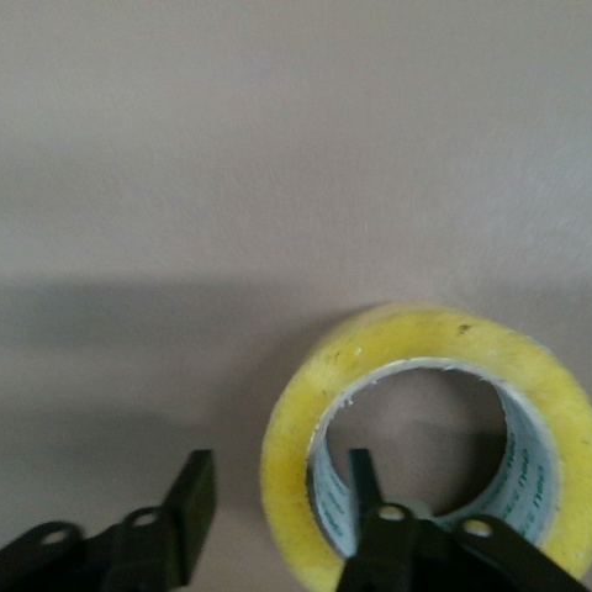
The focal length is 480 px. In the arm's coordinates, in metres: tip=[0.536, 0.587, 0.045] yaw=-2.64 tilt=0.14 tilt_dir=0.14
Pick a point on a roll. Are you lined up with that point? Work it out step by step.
Roll: at (280, 463)
Where the gripper would land: (281, 471)
Gap right in the image ~ 0.002 m
Gap up in the image ~ 0.007 m
Image right, in the arm's axes = (cos(yaw), sin(yaw)) = (cos(-2.64), sin(-2.64)) = (-0.877, -0.481)
Image up, in the arm's axes = (-sin(yaw), cos(yaw)) = (0.481, -0.877)
Move = gap right * image right + gap up * image up = 0.002 * (-0.877, -0.481) + 0.007 * (0.481, -0.877) = (0.002, -0.007) m
Target = tip + move = (0.536, 0.587) + (0.002, -0.007) = (0.538, 0.580) m
Length of the move = sqrt(0.002**2 + (-0.007)**2) = 0.007 m
Lined up (within 0.02 m)? 0.007 < 0.02, so yes
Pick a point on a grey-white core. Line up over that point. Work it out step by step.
Grey-white core: at (526, 466)
Where the gripper would land: (281, 471)
Gap right in the image ~ 0.085 m
Gap up in the image ~ -0.002 m
Image right, in the arm's axes = (cos(yaw), sin(yaw)) = (cos(-2.64), sin(-2.64)) = (-0.877, -0.481)
Image up, in the arm's axes = (-sin(yaw), cos(yaw)) = (0.481, -0.877)
Move = gap right * image right + gap up * image up = 0.085 * (-0.877, -0.481) + (-0.002) * (0.481, -0.877) = (-0.076, -0.039) m
Target = tip + move = (0.536, 0.587) + (-0.076, -0.039) = (0.460, 0.548) m
Length of the move = sqrt((-0.076)**2 + (-0.039)**2) = 0.085 m
Lined up already (within 0.02 m)? 0.085 >= 0.02, so no
